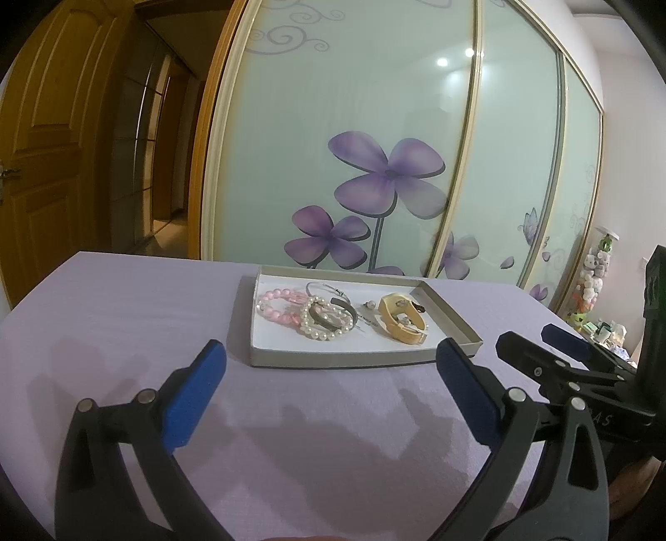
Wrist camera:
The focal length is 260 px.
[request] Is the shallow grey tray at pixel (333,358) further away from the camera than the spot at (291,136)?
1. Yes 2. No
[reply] 2.
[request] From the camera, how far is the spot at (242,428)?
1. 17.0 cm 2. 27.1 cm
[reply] 1.
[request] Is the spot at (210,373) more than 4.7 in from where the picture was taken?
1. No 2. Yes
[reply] 1.
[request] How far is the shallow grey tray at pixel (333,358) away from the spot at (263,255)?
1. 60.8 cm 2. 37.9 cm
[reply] 1.
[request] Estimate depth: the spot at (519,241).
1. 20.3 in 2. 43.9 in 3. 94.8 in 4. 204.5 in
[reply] 2.
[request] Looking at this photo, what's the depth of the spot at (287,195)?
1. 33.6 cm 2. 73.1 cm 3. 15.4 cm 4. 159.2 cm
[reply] 2.
